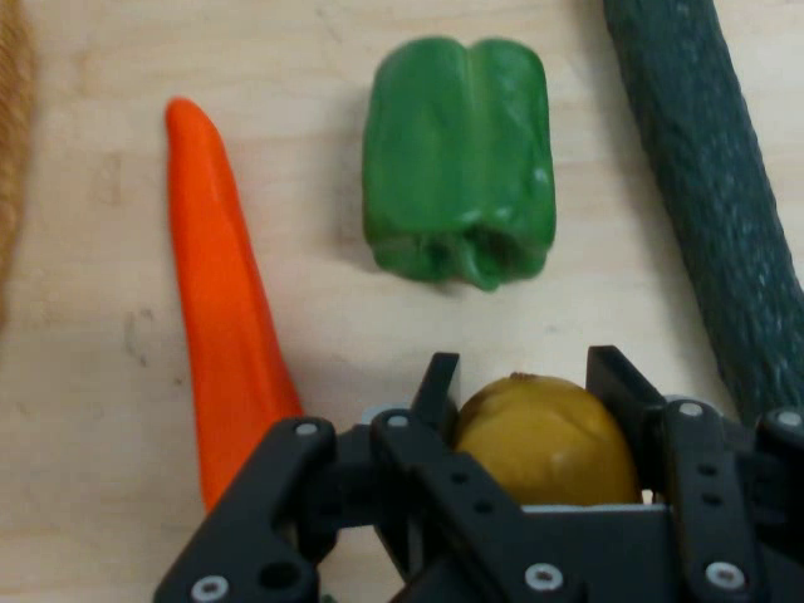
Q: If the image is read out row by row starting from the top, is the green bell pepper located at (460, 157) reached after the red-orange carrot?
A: no
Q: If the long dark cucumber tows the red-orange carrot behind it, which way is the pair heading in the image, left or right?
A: right
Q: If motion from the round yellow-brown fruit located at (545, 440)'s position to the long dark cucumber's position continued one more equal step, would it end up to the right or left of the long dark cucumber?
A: right
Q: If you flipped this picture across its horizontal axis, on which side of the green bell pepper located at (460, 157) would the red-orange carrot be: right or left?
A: left
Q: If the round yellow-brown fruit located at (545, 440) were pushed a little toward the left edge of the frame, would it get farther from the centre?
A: no
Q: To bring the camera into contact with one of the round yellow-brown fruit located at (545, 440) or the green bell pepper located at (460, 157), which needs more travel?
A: the green bell pepper
